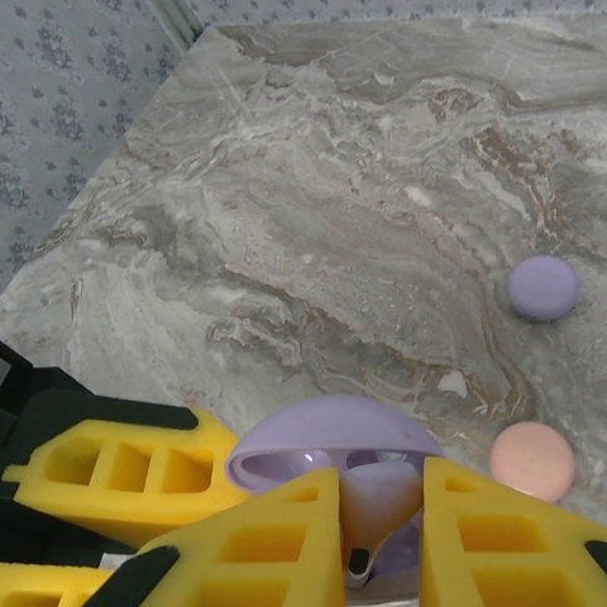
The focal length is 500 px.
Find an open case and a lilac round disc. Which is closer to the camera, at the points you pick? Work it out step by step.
Open case: pixel (329, 436), depth ≈ 9.7 cm
Lilac round disc: pixel (543, 286), depth ≈ 34.5 cm
Compare the depths: 9.7 < 34.5
Closer: open case
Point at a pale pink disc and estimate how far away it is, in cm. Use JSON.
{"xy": [533, 458], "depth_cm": 29.2}
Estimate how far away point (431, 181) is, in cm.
44.5
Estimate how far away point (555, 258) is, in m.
0.354
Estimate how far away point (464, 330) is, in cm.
36.7
